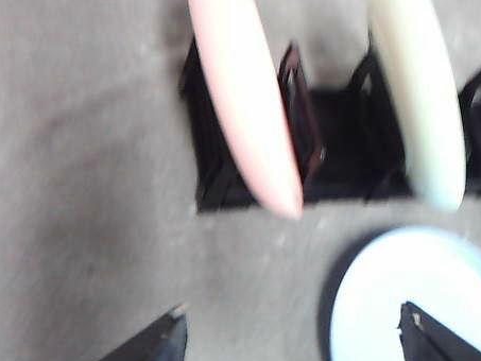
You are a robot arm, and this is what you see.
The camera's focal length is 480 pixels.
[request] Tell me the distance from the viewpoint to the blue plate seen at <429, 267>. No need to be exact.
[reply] 45 centimetres
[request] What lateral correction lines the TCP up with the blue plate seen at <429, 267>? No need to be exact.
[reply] 12 centimetres to the right
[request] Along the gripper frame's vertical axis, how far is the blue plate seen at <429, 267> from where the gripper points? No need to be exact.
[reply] 14 centimetres down
